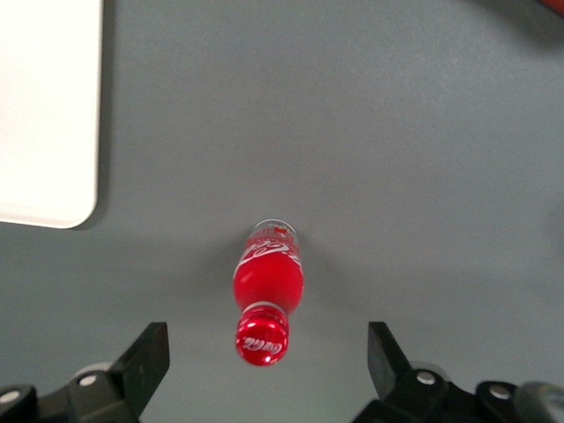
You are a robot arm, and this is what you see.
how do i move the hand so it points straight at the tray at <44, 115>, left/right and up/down Left: 22 centimeters, up: 12 centimeters.
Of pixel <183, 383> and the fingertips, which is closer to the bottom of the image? Pixel <183, 383>.
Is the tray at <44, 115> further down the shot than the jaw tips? No.
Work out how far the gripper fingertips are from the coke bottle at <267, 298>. 6 centimeters.
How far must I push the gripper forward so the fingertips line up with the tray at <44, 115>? 18 centimeters.
